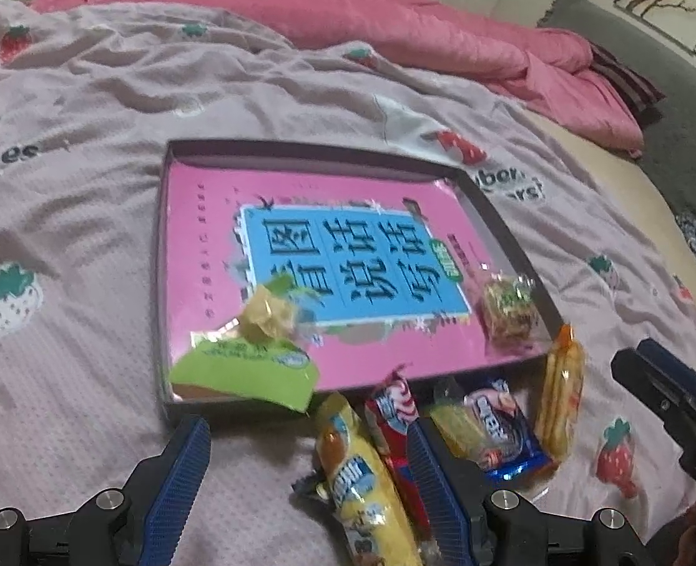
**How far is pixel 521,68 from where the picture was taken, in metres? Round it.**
0.87 m.

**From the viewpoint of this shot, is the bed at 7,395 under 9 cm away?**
No.

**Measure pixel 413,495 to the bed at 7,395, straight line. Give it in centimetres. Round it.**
22 cm.

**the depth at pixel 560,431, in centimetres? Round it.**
21 cm.

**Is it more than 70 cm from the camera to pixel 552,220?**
No.

